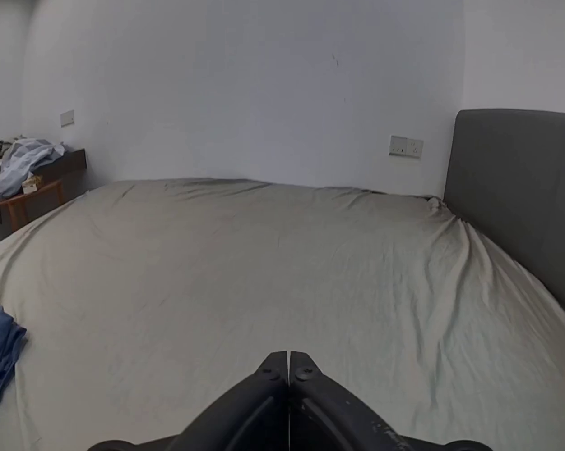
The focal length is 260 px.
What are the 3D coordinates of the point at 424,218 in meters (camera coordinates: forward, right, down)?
(0.942, 0.580, -0.037)

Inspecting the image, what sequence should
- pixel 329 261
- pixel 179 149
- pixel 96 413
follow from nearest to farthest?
pixel 96 413, pixel 329 261, pixel 179 149

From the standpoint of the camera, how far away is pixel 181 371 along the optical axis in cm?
30.8

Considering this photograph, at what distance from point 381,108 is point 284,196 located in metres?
0.654

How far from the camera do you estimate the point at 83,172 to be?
146.2 cm

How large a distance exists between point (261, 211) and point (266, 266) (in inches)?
14.74

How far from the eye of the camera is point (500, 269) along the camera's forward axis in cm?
56.1

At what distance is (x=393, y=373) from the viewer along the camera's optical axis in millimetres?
308

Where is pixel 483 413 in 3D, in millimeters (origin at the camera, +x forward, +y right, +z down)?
(213, 280, 258)

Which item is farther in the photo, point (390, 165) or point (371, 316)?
point (390, 165)

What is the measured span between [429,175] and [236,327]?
4.100ft

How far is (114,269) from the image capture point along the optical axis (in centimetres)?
53.6

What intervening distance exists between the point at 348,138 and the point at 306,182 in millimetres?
313

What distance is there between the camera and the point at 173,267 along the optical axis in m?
0.562

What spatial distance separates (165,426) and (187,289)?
0.292 meters

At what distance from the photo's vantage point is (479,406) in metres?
0.226

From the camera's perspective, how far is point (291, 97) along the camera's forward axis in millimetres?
1165

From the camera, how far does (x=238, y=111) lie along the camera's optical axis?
122.2cm

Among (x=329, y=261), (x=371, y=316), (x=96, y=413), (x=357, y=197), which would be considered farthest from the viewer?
(x=357, y=197)

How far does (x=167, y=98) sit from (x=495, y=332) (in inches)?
64.74

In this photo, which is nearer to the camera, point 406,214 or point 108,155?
point 406,214

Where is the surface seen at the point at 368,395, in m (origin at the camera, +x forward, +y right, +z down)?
(0.279, 0.114, 0.226)

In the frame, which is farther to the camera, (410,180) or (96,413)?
(410,180)
